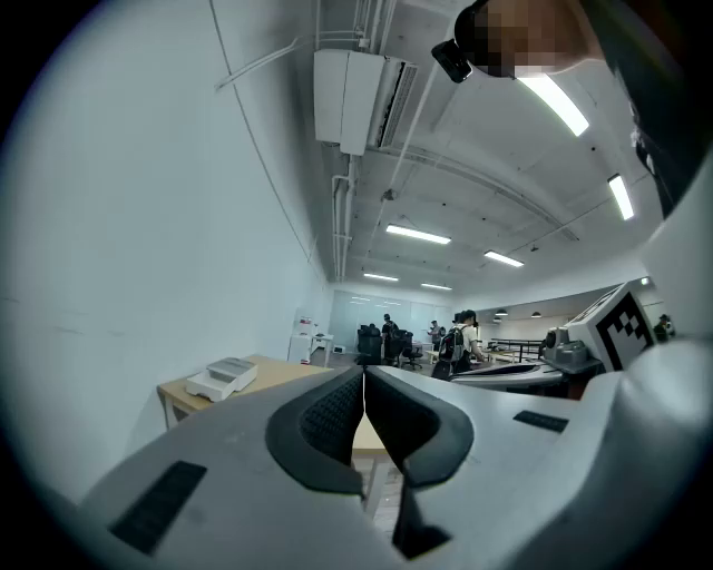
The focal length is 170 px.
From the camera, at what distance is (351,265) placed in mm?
5277

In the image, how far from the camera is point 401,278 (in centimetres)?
523.2

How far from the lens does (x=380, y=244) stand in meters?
4.84

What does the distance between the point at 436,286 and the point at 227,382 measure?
17.730ft

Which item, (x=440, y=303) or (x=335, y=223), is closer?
(x=335, y=223)

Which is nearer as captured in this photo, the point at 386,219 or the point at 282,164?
the point at 282,164

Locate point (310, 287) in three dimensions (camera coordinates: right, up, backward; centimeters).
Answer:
(-95.8, -6.7, -320.7)

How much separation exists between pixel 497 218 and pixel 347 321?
181.02 inches

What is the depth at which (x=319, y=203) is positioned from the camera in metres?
2.73

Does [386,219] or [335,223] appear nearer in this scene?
[335,223]

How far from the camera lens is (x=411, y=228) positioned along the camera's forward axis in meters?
2.60

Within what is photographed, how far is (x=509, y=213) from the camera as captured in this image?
2.46 metres

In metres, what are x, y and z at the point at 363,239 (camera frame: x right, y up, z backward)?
(0.125, 1.284, -4.753)

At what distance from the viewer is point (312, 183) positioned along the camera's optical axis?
2.12m

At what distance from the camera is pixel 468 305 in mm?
4813

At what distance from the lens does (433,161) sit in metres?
1.90

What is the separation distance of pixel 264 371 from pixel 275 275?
926 mm

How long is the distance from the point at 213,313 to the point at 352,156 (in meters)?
1.81

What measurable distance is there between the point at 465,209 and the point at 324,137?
286.1 cm

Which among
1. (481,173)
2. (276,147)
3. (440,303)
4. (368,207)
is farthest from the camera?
(440,303)

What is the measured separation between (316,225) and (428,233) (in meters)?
1.94

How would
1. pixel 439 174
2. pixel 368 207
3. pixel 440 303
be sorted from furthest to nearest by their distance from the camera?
pixel 440 303 > pixel 368 207 > pixel 439 174

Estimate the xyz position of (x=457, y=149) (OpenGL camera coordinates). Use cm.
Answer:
(118.0, 162.9, -153.8)
